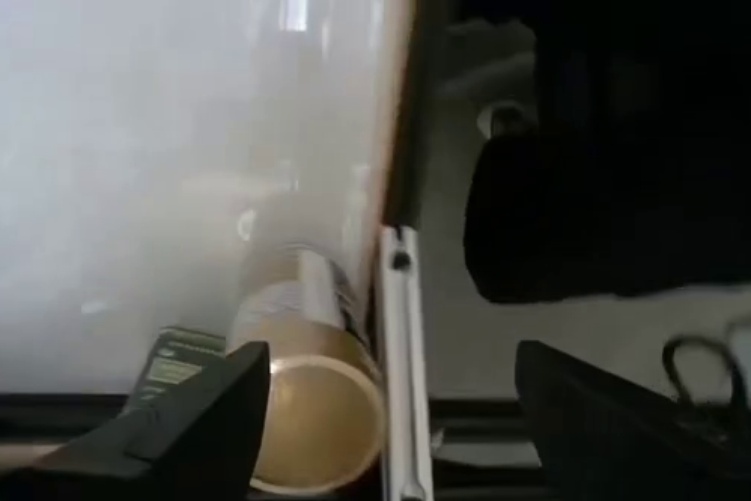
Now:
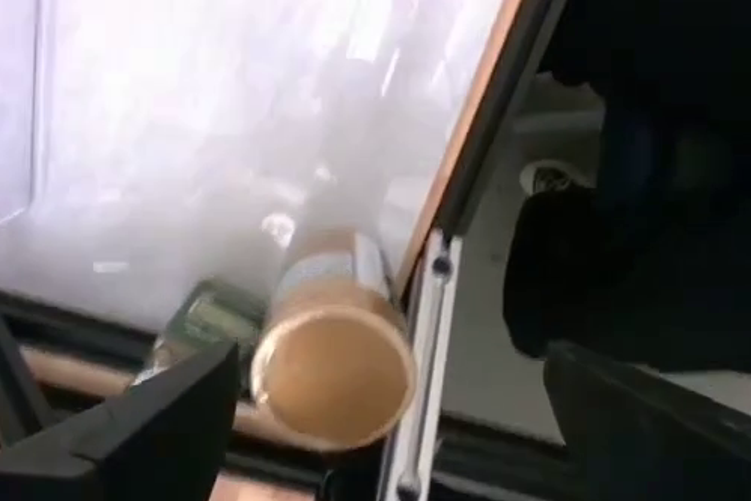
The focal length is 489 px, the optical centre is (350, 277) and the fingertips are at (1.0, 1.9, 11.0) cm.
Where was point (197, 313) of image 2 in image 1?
[159, 372]
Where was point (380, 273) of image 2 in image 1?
[332, 298]
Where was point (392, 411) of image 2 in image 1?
[369, 444]
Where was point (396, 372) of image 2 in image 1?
[366, 407]
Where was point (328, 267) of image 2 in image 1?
[274, 305]
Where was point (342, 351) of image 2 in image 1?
[308, 398]
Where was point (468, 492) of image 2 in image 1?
[489, 466]
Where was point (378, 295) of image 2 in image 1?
[333, 328]
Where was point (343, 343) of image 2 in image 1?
[307, 390]
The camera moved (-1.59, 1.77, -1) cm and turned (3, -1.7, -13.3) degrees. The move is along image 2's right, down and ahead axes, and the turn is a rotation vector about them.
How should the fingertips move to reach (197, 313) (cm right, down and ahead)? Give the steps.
Same point in image 1: (159, 372)
Lens distortion: small
Without the rotation = (159, 372) rotated by (-3, 1.7, 13.3) degrees = (154, 352)
Parallax in x = 154 - 197 = -43 px
Pixels from centre = 154 - 350 = -196 px
Depth = (focal length * move right - pixels from centre * move ahead) / parallax = (489 * (-1.59) - (-196) * (-1)) / (-43) = (-777.51 - 196) / (-43) = -973.51 / (-43) = 22.6 cm
Right of the camera = (x - centre x) * depth / focal length = (197 - 350) * 22.6 / 489 = -7.1 cm
Down from the camera = (y - centre y) * depth / focal length = (313 - 277) * 22.6 / 489 = 1.7 cm
From the fingertips = (right, down, depth) - fingertips = (-7.1, 1.7, 22.6) - (1.0, 1.9, 11.0) = (-8.1, -0.2, 11.6) cm
Between the fingers? no
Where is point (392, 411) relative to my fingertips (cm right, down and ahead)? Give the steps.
Same point in image 1: (369, 444)
Lens distortion: small
Without the rotation = (369, 444) rotated by (-3, 1.7, 13.3) degrees = (341, 475)
Parallax in y = 475 - 411 = 64 px
Pixels from centre = 475 - 277 = 198 px
Depth = (focal length * move down - pixels from centre * move ahead) / parallax = (489 * 1.77 - 198 * (-1)) / 64 = (865.53 - (-198)) / 64 = 1063.53 / 64 = 16.6 cm
Right of the camera = (x - centre x) * depth / focal length = (392 - 350) * 16.6 / 489 = 1.4 cm
Down from the camera = (y - centre y) * depth / focal length = (411 - 277) * 16.6 / 489 = 4.5 cm
From the fingertips = (right, down, depth) - fingertips = (1.4, 4.5, 16.6) - (1.0, 1.9, 11.0) = (0.4, 2.6, 5.6) cm
Between the fingers? no
